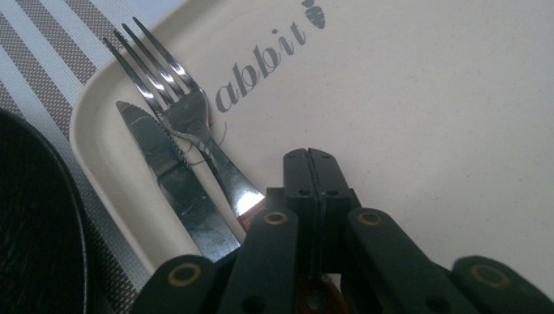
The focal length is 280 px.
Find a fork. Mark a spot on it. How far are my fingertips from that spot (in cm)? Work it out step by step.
Where the fingertips would meet: at (301, 175), depth ≈ 11.4 cm
Fork: at (183, 114), depth ≈ 13.1 cm
Ahead = object depth - fingertip depth = 13.1 - 11.4 = 1.7 cm
Right of the fingertips ≈ -5.3 cm
Down from the fingertips ≈ -2.7 cm
Total distance = sqrt(ahead^2 + right^2 + down^2) = sqrt(1.7^2 + (-5.3)^2 + (-2.7)^2) = 6.2 cm
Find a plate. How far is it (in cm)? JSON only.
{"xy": [403, 87], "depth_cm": 12.0}
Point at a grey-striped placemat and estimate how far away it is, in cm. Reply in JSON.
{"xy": [54, 52], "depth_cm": 16.2}
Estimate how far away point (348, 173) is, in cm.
11.3
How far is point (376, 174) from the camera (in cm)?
11.1
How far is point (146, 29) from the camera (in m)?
0.136
